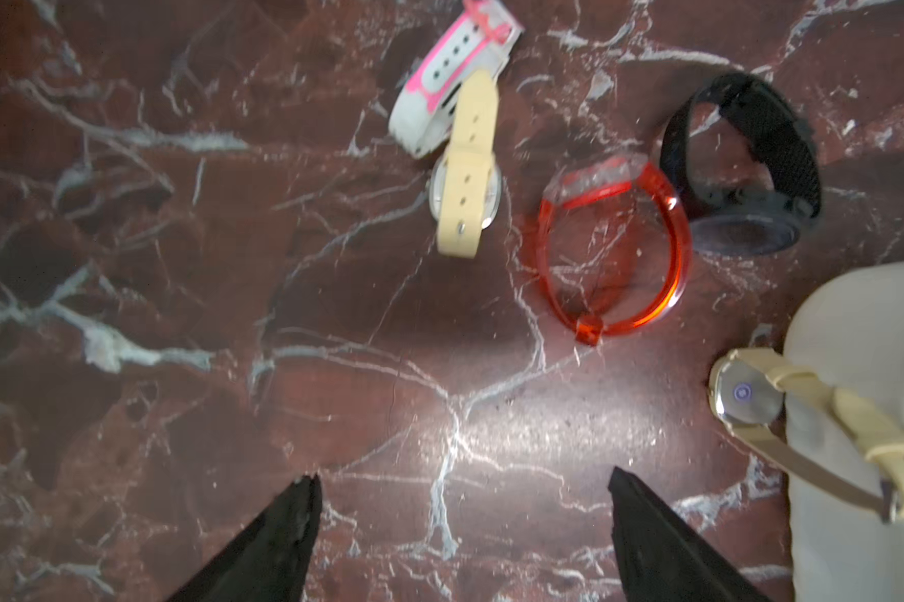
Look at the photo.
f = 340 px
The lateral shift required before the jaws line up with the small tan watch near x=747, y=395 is 6 in right.
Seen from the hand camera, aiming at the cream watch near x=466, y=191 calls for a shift up.
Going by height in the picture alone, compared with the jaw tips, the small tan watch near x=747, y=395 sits higher.
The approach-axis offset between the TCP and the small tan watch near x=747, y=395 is 3 in.
